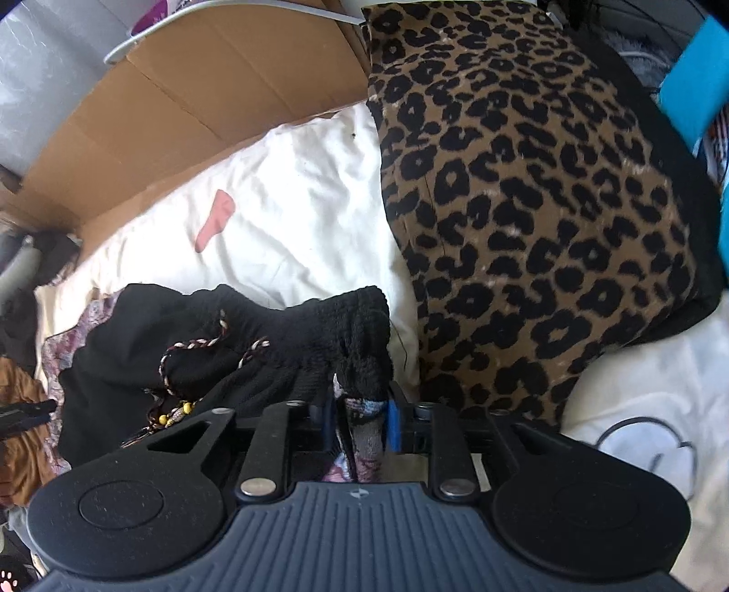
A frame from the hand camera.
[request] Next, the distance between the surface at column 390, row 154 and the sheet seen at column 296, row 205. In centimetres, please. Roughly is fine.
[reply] I'd say 13 centimetres.
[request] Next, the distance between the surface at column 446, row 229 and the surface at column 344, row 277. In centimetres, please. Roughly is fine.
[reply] I'd say 10 centimetres.
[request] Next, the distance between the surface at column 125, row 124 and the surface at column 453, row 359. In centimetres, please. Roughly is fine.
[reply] I'd say 53 centimetres.
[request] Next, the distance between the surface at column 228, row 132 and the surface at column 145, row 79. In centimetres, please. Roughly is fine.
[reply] I'd say 15 centimetres.
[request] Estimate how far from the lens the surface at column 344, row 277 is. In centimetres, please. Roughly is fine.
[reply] I'd say 27 centimetres.
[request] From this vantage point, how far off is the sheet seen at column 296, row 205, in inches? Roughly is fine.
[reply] About 12 inches.
